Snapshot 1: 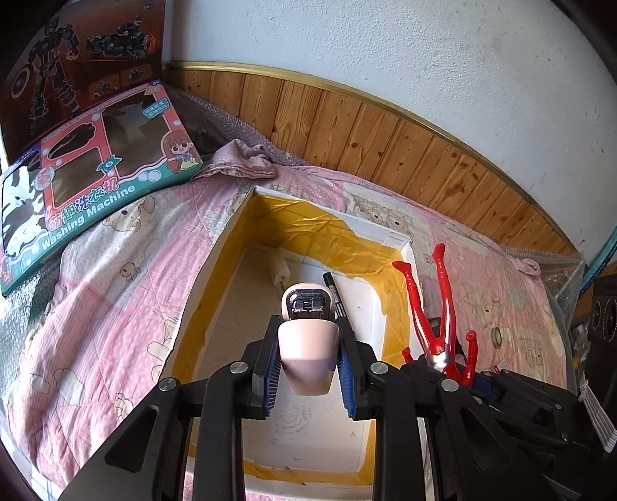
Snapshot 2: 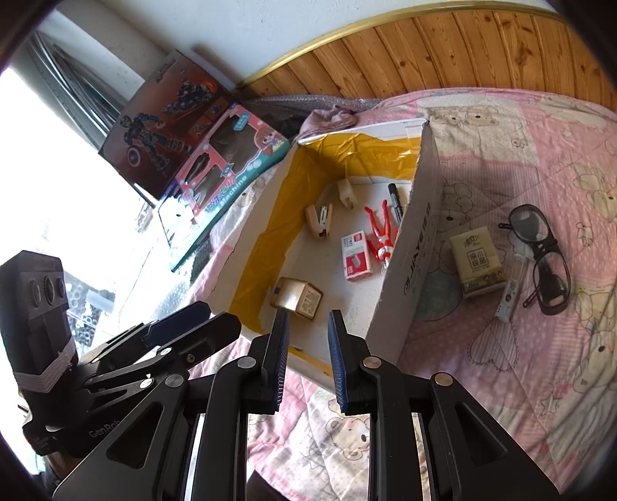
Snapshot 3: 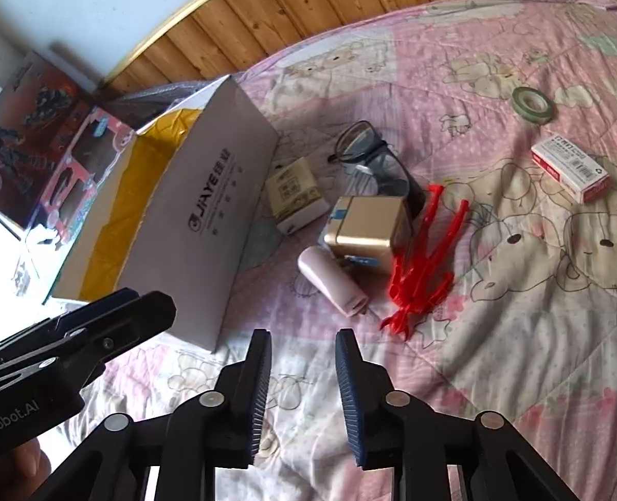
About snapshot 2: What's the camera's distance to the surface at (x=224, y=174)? 60.0 centimeters
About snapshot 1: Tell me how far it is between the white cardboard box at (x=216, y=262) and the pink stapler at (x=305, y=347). 18.2 centimeters
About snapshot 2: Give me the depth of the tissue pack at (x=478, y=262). 21.2 centimeters
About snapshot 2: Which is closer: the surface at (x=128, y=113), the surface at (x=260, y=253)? the surface at (x=260, y=253)
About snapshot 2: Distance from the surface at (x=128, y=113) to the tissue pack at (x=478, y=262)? 95.8 centimeters
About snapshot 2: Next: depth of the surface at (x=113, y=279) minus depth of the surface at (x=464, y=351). 370.9 centimeters
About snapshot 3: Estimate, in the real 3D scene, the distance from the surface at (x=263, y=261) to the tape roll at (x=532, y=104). 33.1 centimeters
